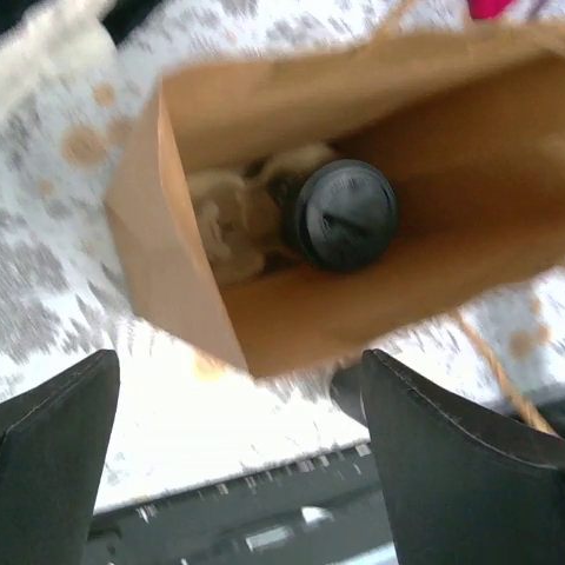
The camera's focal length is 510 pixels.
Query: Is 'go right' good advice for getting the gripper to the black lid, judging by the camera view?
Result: yes
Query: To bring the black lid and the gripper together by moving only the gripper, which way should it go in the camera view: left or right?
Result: right
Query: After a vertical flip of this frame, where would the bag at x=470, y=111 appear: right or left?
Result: right
